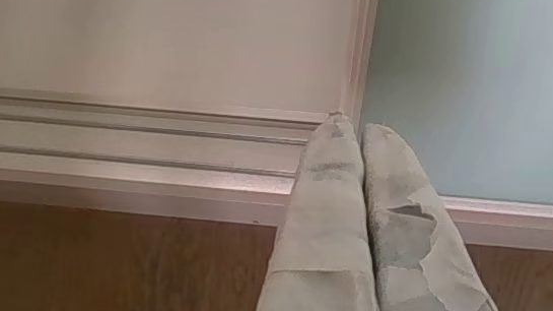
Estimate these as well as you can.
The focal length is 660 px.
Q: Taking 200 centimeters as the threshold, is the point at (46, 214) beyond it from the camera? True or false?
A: False.
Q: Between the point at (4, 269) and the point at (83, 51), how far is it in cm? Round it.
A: 26 centimeters.
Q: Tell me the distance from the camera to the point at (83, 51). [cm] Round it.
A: 76 centimeters.
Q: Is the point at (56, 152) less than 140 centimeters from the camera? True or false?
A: True.
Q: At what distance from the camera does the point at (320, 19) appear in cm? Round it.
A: 78 centimeters.
